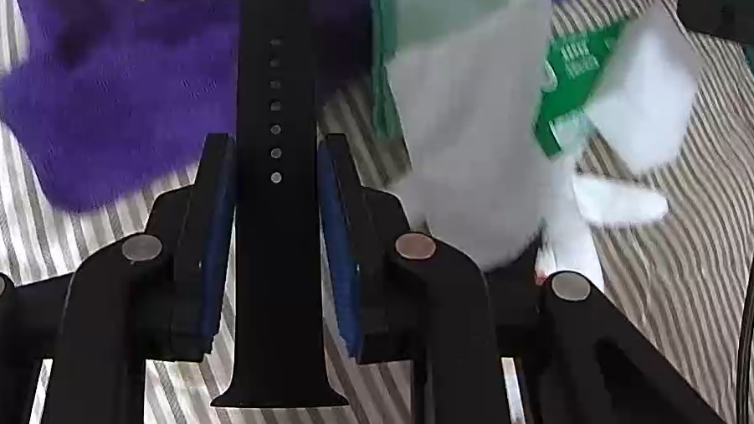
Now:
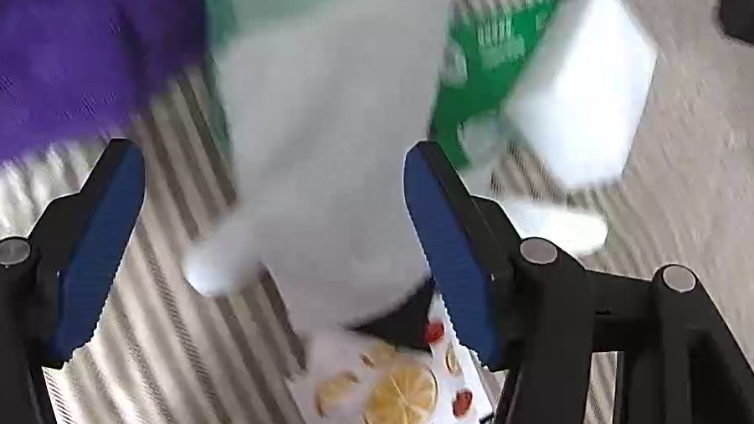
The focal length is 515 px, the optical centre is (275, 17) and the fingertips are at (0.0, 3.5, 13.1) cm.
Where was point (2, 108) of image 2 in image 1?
[197, 110]
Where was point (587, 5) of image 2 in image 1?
[645, 27]
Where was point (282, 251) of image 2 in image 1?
[439, 209]
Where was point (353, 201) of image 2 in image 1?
[490, 173]
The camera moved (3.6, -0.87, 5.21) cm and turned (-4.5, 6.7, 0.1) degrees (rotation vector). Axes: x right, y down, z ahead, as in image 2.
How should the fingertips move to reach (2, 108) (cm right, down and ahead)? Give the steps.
Match in image 1: (197, 110)
Lens distortion: too large to triangulate
Depth by eye: about 13.9 cm
Right of the camera: about -8.3 cm
Down from the camera: about 2.8 cm
Offset = (right, down, depth) - fingertips = (-8.3, 2.8, 13.9) - (0.0, 3.5, 13.1) = (-8.3, -0.7, 0.8) cm
Would the fingertips close on that exact spot? no
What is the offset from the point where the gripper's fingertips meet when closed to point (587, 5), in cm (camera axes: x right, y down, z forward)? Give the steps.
Match in image 1: (645, 27)
Lens distortion: too large to triangulate
Depth by eye: about 18.6 cm
Right of the camera: about 13.0 cm
Down from the camera: about -0.5 cm
Offset = (right, down, depth) - fingertips = (13.0, -0.5, 18.6) - (0.0, 3.5, 13.1) = (13.0, -4.0, 5.5) cm
Would the fingertips close on that exact spot? no
